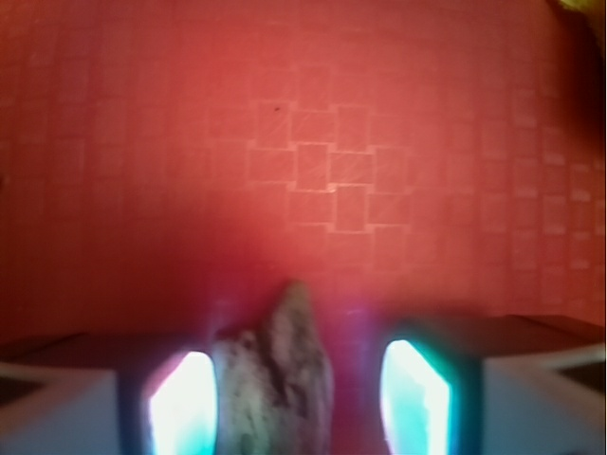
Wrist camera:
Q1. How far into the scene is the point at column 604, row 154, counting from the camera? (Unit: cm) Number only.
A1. 8.3

